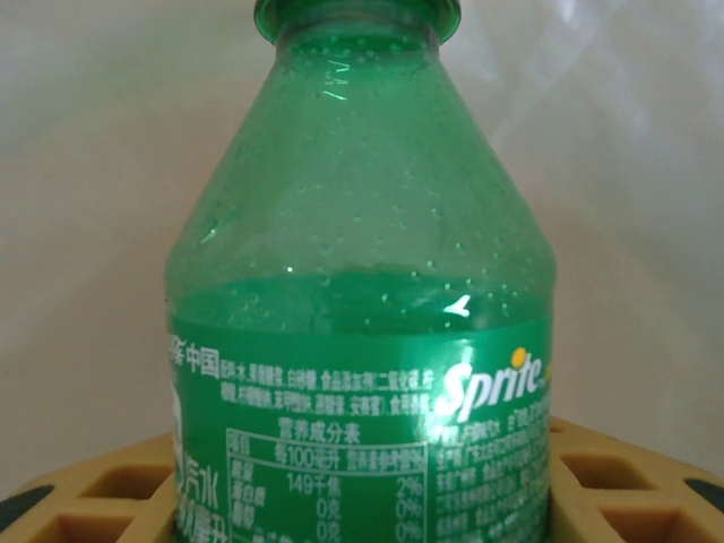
What depth would a depth sensor at the camera report for the green bottle at [362, 283]?
Approximately 4.8 cm.
What is the distance between the camera and pixel [672, 179]?
Approximately 11.7 cm.
What's the camera depth reading for pixel [372, 117]?
Approximately 5.6 cm.
Please give distance of pixel [539, 479] from the green bottle at [362, 283].
Approximately 3.5 cm.
So how far away from us is pixel [655, 432] in this picture?
Approximately 12.6 cm.
Compare the depth of pixel [354, 138] and pixel [715, 329]; which is closer to the camera?
Pixel [354, 138].
What depth would a depth sensor at the camera report for pixel [679, 379]?
Approximately 11.9 cm.
